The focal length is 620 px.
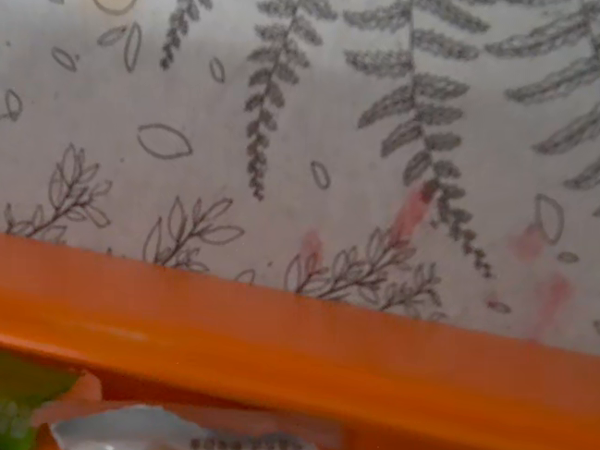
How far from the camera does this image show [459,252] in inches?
4.69

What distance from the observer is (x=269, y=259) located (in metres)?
0.118

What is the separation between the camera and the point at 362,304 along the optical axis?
11.9 centimetres

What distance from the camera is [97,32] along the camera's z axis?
0.378 ft

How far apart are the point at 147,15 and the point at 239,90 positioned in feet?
0.069

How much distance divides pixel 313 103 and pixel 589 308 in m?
0.059

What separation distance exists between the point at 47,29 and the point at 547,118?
0.089m

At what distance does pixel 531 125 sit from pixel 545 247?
0.020 meters

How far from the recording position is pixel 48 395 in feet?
0.337

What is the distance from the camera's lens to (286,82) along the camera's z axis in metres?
0.117

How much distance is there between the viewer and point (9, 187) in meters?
0.116

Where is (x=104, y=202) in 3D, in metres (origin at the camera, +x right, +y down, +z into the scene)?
(-0.038, -0.004, 0.117)

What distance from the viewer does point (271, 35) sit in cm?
11.6

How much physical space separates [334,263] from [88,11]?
0.062m

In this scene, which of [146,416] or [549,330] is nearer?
[146,416]

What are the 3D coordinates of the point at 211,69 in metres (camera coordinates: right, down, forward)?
(-0.017, -0.026, 0.116)

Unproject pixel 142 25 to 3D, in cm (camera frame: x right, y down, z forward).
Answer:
(-2.9, -3.3, 11.5)

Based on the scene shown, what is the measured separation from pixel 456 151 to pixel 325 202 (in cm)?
2.3

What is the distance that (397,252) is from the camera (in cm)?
11.9
